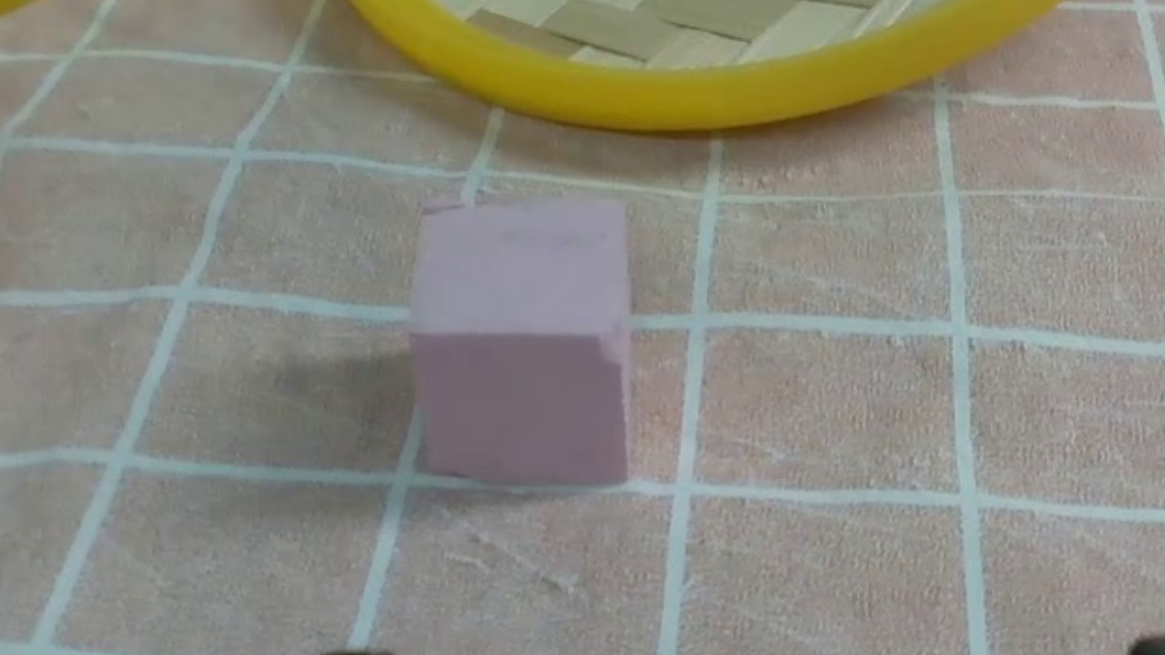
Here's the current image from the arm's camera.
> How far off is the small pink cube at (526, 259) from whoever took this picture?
Its depth is about 27.8 cm.
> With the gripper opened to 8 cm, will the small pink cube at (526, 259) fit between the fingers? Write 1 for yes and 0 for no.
1
